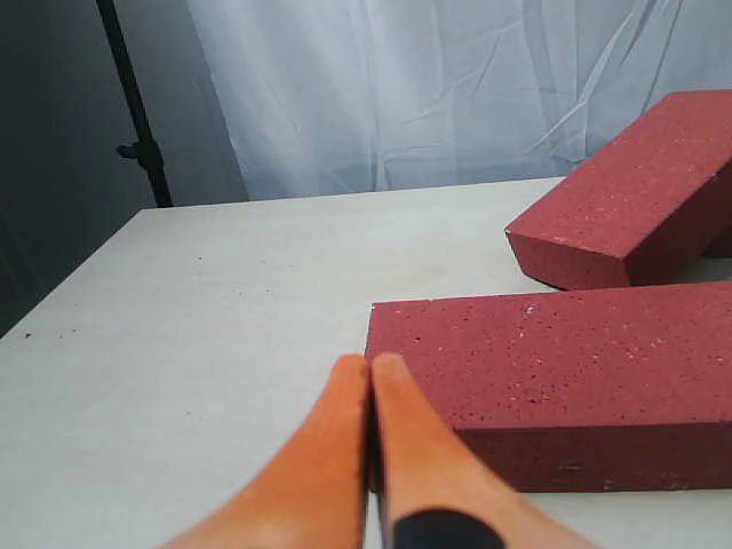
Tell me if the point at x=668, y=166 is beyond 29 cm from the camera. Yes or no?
yes
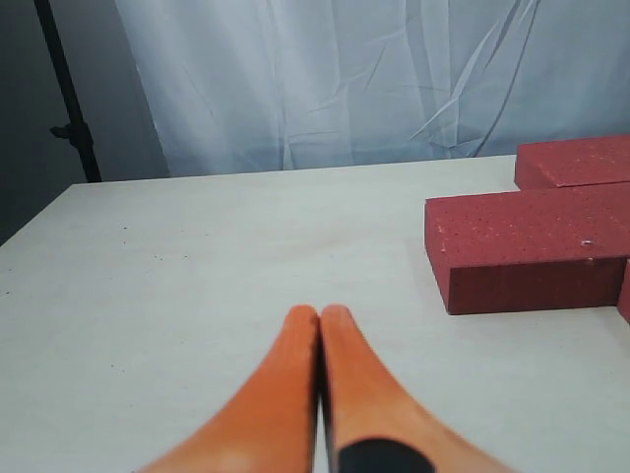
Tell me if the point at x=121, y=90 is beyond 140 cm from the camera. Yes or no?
no
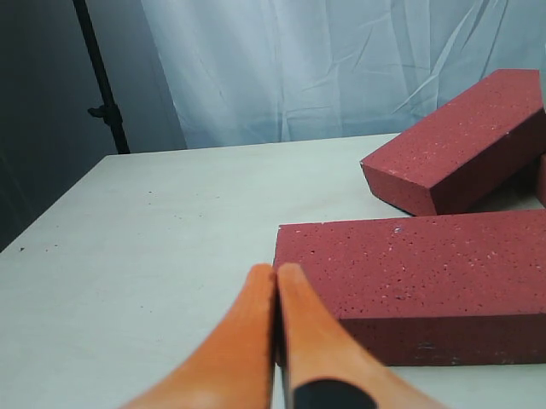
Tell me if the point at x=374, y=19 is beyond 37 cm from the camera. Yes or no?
yes
